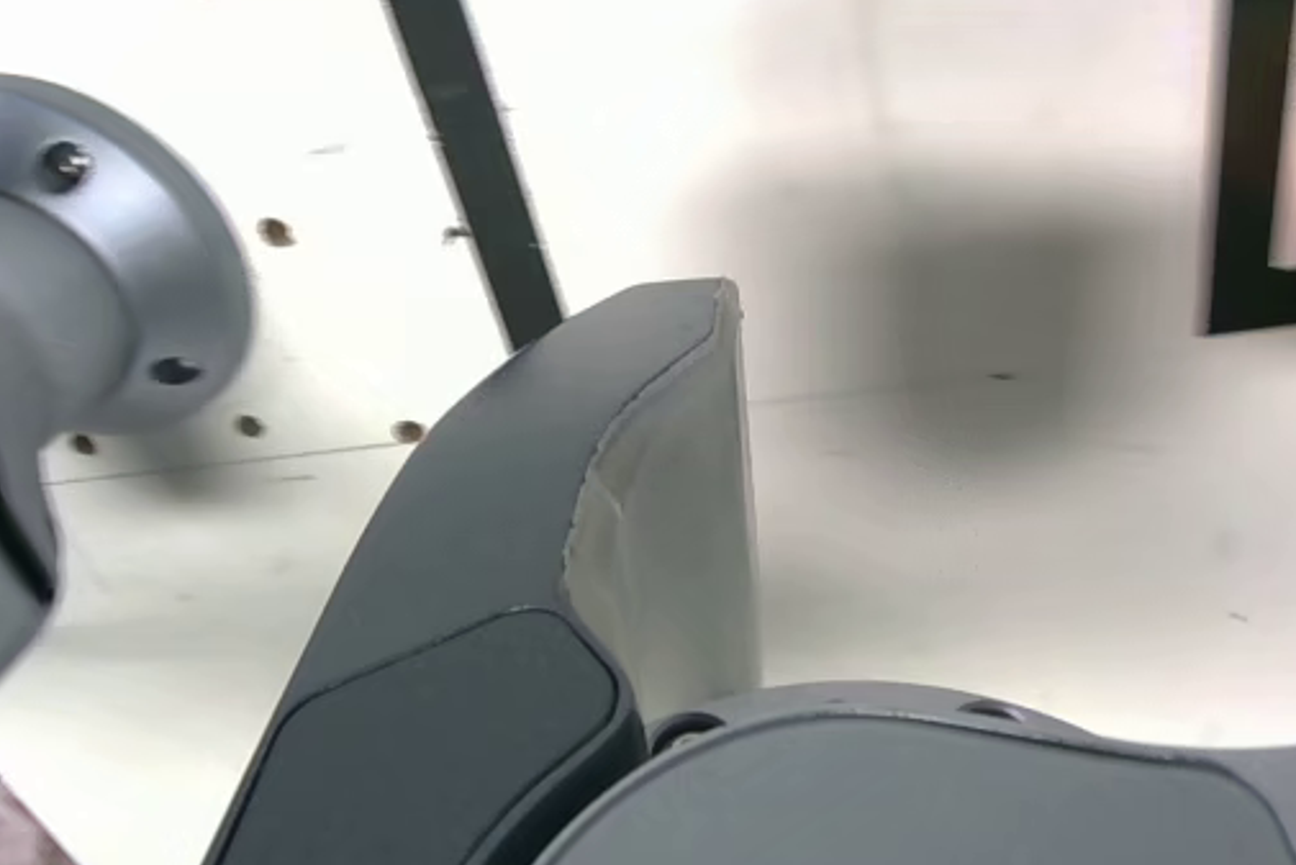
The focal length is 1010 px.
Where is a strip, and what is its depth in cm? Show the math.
Position in the image: (458, 96)
Edge pixels: (426, 120), (494, 95)
Apparent span = √((494 − 426)² + (120 − 95)²) = 72 px
True span ≈ 1.9 cm
Distance from the camera = focal length × true span ÷ apparent span = 1010 × 1.9 ÷ 72 = 26.7 cm
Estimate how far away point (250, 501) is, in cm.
32.7
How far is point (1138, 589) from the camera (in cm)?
32.1
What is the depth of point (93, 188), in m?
0.252
